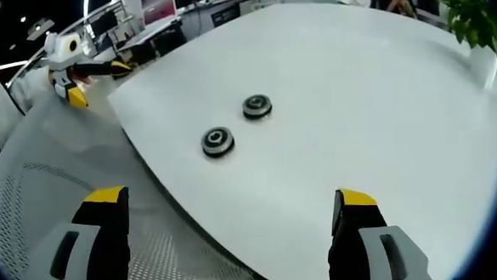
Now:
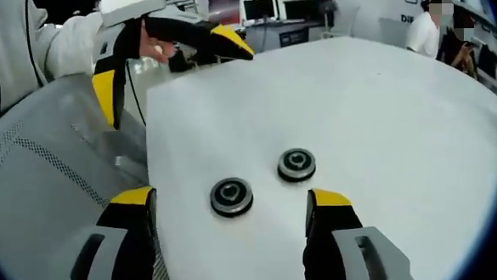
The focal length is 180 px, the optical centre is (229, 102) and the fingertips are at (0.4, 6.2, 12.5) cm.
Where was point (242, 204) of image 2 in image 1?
[227, 143]
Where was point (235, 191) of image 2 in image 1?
[219, 135]
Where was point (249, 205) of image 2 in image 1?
[232, 143]
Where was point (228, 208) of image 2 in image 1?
[217, 148]
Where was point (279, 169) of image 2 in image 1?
[244, 112]
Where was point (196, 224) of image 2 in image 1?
[196, 168]
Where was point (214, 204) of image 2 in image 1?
[205, 149]
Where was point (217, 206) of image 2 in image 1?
[208, 150]
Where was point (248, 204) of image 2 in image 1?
[231, 142]
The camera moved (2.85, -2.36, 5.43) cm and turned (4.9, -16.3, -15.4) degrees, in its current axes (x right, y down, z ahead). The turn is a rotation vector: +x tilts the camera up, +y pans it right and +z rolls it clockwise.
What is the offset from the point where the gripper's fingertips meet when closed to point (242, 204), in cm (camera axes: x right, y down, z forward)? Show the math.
Match in image 1: (227, 143)
Lens distortion: too large to triangulate
Estimated depth ≈ 14.5 cm
Right of the camera ≈ 1.2 cm
Down from the camera ≈ 9.3 cm
From the fingertips = (right, down, depth) − fingertips = (1.2, 9.3, 14.5) − (0.4, 6.2, 12.5) = (0.8, 3.1, 2.0) cm
Would the fingertips close on that exact spot? no
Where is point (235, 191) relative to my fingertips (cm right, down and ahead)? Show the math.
Match in image 1: (219, 135)
Lens distortion: too large to triangulate
Estimated depth ≈ 15.9 cm
Right of the camera ≈ 0.6 cm
Down from the camera ≈ 8.5 cm
From the fingertips = (right, down, depth) − fingertips = (0.6, 8.5, 15.9) − (0.4, 6.2, 12.5) = (0.2, 2.3, 3.4) cm
Would the fingertips close on that exact spot? no
